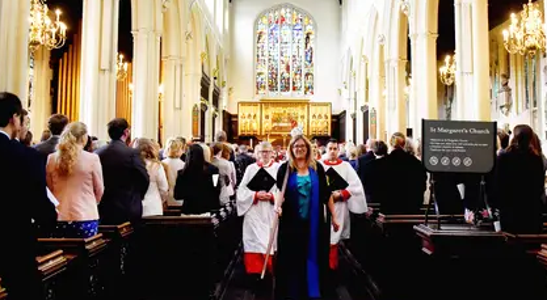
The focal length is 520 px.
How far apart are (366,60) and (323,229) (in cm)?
1604

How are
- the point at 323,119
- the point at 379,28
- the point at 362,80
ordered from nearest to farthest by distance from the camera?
the point at 379,28
the point at 362,80
the point at 323,119

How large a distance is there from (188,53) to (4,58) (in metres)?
11.8

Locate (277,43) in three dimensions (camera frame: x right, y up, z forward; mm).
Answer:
(259, 6060, 29328)

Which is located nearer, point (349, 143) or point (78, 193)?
point (78, 193)

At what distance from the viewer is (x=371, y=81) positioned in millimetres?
18022

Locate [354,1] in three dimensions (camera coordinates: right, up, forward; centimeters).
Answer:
(369, 670, 2292)

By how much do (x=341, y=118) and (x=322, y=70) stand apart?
11.6ft

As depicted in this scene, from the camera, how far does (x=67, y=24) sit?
18.3 m

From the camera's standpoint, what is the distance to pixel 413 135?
12736 mm

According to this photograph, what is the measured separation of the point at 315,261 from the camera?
4.43m

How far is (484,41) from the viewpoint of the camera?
374 inches

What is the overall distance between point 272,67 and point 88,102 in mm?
20365

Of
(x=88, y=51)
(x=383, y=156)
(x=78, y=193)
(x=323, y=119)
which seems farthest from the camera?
(x=323, y=119)

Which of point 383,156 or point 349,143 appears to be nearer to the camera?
point 383,156

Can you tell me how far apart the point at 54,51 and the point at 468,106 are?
14.3 metres

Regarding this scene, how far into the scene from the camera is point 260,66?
29.2 metres

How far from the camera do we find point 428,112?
11.5 m

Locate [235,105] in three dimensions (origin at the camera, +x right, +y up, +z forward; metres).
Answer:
(-2.06, 2.49, 28.86)

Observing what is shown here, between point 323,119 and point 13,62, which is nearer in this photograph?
point 13,62

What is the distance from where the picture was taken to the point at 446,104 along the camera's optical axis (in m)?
23.3

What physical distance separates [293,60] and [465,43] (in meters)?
20.0

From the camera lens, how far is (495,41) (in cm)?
2082
